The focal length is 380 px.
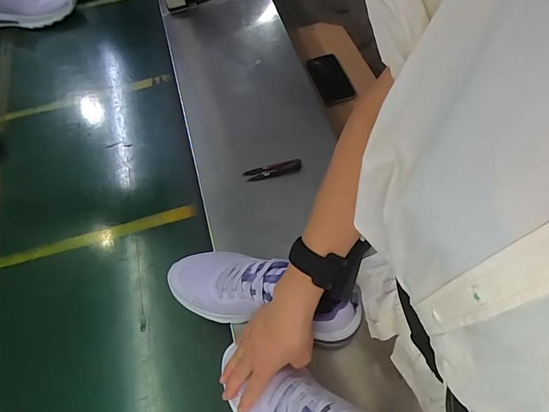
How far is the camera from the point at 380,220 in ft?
1.034

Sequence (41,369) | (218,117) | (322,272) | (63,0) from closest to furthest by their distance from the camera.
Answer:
1. (322,272)
2. (41,369)
3. (218,117)
4. (63,0)

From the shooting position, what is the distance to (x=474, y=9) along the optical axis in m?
0.182

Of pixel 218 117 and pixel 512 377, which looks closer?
pixel 512 377

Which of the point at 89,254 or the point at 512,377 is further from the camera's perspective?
the point at 89,254

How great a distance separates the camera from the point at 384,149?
0.863 feet

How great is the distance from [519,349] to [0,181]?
85.0cm

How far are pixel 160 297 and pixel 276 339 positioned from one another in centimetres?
26.8

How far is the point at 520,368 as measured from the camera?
0.670ft

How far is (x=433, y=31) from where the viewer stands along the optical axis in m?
0.202

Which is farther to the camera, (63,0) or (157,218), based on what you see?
(63,0)

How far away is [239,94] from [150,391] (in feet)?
1.800

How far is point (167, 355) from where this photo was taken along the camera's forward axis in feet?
1.859

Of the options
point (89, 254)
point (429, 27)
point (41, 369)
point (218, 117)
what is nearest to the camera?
point (429, 27)

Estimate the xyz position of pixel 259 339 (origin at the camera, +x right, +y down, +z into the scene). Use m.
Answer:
(-0.016, 0.145, 0.421)

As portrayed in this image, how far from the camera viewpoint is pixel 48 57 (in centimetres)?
87.2

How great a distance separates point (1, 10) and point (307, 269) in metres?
0.938

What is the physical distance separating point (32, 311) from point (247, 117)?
500 mm

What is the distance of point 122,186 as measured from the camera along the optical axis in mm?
747

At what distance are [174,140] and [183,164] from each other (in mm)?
53

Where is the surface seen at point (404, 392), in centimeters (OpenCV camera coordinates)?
(18.7, 26.8, 54.5)

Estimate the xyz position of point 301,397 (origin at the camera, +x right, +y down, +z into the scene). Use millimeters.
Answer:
(30, 212, 423)

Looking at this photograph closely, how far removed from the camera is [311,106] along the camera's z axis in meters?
0.811
